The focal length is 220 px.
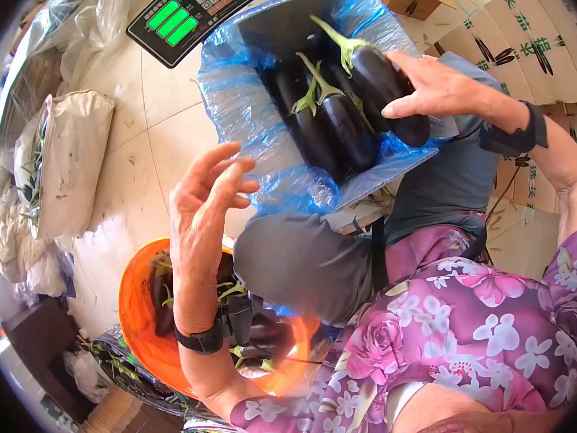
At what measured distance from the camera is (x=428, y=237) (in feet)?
1.008

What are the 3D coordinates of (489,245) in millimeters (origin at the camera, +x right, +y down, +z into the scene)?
(895, 148, 678)

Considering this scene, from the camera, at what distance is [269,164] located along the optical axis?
0.318 meters

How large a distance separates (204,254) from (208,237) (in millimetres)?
18

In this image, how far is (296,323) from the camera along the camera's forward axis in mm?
437

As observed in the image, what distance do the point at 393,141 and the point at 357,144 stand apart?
0.064 meters

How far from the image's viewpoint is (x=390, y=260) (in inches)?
13.11

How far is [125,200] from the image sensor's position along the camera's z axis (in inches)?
28.00

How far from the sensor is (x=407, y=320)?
207mm

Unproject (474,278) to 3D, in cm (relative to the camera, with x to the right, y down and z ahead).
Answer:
(20.3, 7.3, 17.3)

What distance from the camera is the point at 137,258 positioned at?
0.502 meters

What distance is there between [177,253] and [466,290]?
0.997 ft

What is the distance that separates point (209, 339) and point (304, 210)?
22.8 centimetres

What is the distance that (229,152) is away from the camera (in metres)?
0.222

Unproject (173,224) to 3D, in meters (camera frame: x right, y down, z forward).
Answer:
(-0.108, 0.009, 0.188)

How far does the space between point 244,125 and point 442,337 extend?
38.9 cm

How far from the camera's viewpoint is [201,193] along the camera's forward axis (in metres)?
0.212

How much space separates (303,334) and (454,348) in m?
0.338
